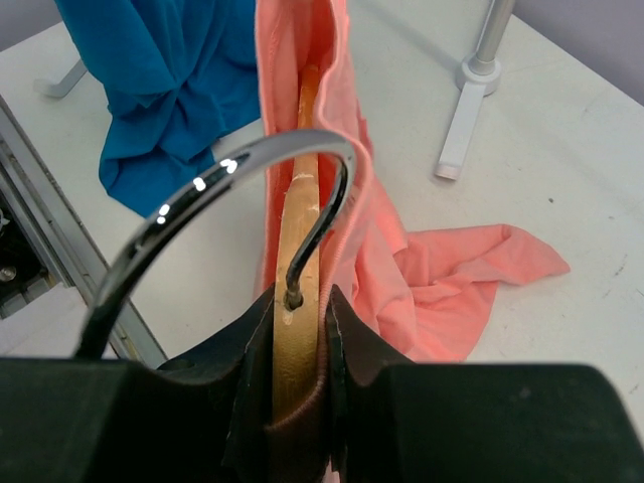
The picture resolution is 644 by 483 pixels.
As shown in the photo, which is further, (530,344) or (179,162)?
(179,162)

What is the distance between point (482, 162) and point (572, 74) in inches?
8.52

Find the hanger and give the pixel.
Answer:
[298,302]

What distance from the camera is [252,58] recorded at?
22.54 inches

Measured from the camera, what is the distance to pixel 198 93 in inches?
21.06

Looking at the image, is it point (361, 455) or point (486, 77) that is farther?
point (486, 77)

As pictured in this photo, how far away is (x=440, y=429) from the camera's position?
0.031m

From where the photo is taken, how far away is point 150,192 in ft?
1.658

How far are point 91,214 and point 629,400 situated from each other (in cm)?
65.9

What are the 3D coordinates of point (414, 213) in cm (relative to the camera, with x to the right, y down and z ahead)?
(11.5, -4.2, 49.5)

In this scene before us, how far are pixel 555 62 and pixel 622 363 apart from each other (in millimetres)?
433

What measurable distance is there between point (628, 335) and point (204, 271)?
1.606 feet

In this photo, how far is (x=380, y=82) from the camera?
57.4 centimetres

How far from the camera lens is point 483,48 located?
0.513m

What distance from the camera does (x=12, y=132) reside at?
0.563 m

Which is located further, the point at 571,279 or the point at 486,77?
the point at 486,77

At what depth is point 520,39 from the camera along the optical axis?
60.0 cm

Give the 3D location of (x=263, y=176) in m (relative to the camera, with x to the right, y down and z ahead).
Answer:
(-0.078, -0.093, 0.518)
